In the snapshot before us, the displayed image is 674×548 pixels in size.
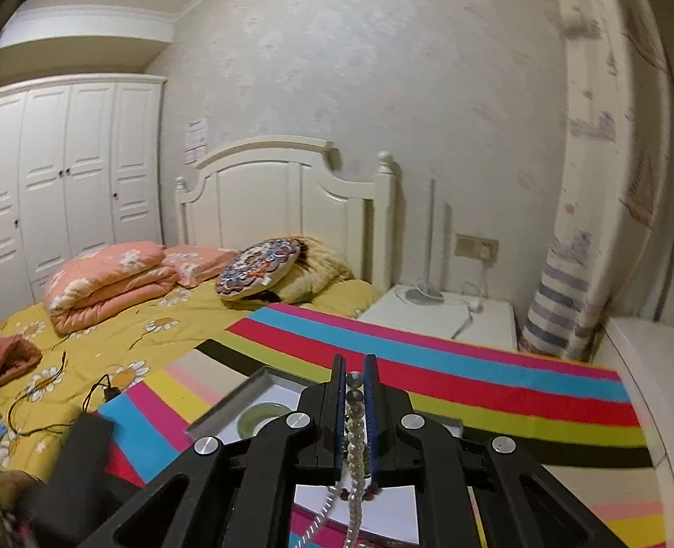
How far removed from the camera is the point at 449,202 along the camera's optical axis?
3.545 feet

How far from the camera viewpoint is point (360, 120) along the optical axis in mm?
1162

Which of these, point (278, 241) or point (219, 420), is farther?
point (278, 241)

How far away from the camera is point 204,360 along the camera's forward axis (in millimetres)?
481

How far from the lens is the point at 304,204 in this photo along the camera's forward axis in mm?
1362

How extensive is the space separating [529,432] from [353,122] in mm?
1275

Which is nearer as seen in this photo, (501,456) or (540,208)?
(501,456)

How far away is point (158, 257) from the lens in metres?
1.250

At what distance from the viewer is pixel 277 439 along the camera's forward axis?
0.226 feet

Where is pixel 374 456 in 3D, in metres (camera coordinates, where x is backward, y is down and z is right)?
(-0.069, 0.050, 0.010)

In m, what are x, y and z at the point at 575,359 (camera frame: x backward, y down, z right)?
(-0.498, 0.193, 0.563)

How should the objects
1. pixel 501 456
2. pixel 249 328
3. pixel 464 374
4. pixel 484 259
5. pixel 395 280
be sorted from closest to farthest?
pixel 501 456
pixel 464 374
pixel 249 328
pixel 484 259
pixel 395 280

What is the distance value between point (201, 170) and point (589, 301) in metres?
2.012

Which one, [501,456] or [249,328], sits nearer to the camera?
[501,456]

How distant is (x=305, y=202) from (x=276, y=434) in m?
1.349

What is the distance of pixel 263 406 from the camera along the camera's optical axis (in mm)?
351

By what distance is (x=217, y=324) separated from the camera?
0.962 metres

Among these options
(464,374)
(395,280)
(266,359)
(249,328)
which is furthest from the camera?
(395,280)

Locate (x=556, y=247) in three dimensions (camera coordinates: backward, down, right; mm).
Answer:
(-689, -89, 647)

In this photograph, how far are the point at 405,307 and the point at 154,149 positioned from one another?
2.319 metres

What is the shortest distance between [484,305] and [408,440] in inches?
43.30

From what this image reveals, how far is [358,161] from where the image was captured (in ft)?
4.010

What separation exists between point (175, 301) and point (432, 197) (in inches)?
45.70
